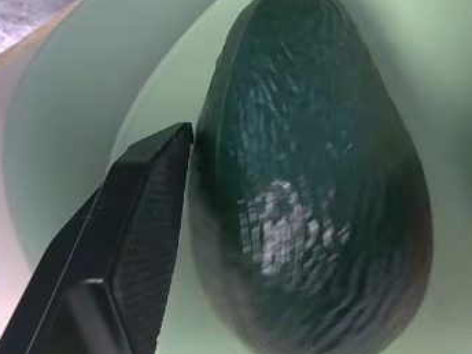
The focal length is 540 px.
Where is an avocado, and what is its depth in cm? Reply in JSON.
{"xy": [309, 201], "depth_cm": 11.0}
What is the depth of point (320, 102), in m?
0.113
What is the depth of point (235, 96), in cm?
11.5
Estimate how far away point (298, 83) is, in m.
0.113
